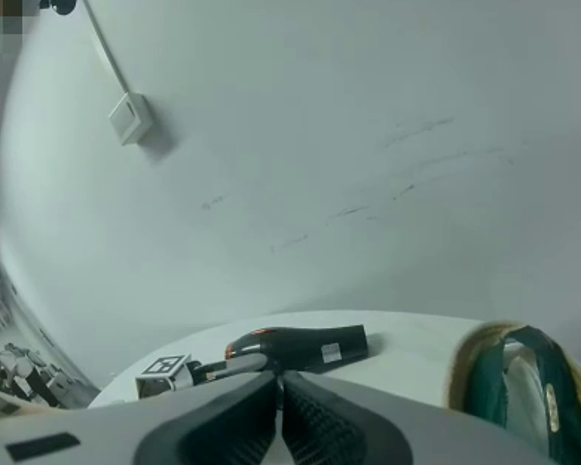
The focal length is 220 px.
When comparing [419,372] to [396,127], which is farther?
[396,127]

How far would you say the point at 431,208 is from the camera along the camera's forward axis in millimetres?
363

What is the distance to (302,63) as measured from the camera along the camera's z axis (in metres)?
0.338

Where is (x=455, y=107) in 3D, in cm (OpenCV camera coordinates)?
(25.9, -20.6, 29.8)

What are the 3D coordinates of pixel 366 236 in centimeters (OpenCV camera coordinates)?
(14.3, 0.6, 41.5)

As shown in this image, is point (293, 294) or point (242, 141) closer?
point (242, 141)

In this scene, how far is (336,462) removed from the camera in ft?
0.176

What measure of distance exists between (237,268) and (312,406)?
474mm

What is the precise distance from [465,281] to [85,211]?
1101 mm

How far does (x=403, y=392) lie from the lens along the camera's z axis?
0.738ft

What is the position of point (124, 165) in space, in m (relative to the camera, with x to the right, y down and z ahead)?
(-0.429, -0.188, 0.505)

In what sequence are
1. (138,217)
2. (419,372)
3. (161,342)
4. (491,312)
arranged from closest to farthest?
(419,372) → (491,312) → (138,217) → (161,342)

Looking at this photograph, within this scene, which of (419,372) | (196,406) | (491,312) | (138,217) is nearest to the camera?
(196,406)

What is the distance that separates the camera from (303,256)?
465mm

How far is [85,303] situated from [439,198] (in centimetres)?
152.4

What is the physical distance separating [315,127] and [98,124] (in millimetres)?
577

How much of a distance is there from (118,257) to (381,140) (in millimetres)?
822

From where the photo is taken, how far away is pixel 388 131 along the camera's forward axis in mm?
344

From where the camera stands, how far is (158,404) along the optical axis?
0.058 metres

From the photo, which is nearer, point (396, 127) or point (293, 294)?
point (396, 127)

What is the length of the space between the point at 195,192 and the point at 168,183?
3.09 inches

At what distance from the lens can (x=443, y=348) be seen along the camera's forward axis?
0.821ft

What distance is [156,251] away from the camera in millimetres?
579
